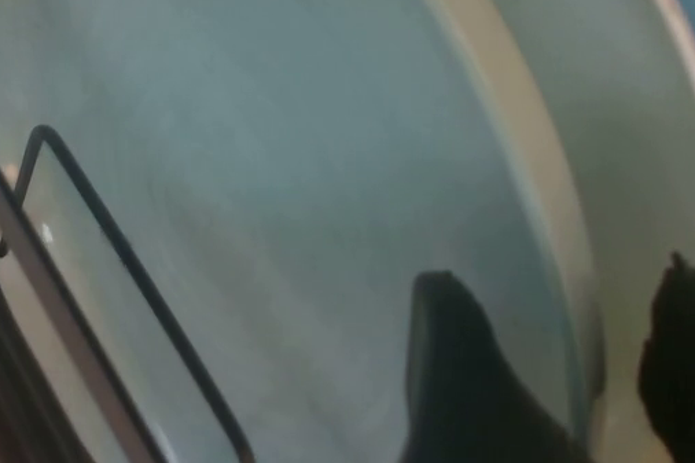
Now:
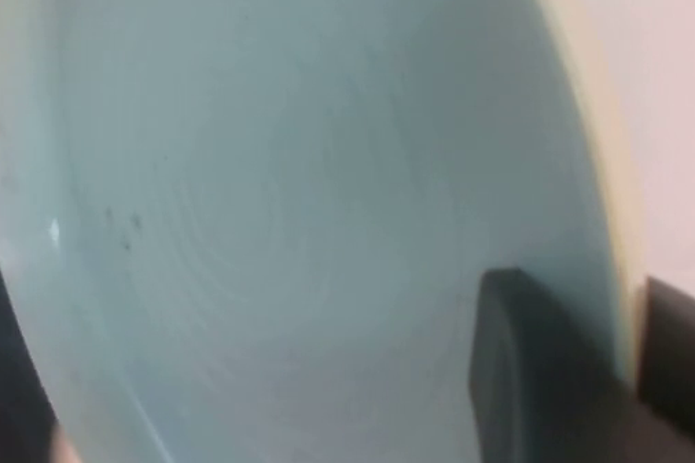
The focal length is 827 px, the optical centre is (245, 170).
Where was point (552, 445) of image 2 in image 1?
on the gripper
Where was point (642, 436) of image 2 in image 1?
on the gripper
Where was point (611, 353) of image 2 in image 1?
on the gripper
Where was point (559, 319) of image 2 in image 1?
on the gripper
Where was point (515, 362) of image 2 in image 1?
on the gripper
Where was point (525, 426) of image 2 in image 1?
on the gripper
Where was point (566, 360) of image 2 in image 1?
on the gripper
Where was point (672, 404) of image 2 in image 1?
on the gripper
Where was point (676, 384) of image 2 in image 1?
on the gripper
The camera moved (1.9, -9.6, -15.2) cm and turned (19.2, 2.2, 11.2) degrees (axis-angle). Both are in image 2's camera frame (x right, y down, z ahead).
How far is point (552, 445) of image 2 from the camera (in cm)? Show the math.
Same point in image 1: it moves with the camera, so can't triangulate
Estimated depth ≈ 6.4 cm
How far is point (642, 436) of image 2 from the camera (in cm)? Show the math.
Same point in image 1: it moves with the camera, so can't triangulate
Estimated depth ≈ 6.6 cm
